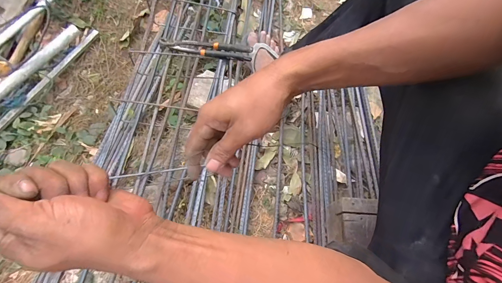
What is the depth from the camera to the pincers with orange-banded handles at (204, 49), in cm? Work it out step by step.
Edges: (159, 43), (250, 54)
Actual size across the line of sight ≈ 21.9 cm
Apparent size = √((250 - 159)² + (54 - 43)²) = 92 px
Focal length ≈ 270 px
Depth = focal length · actual size / apparent size = 270 · 21.9 / 92 = 64.3 cm
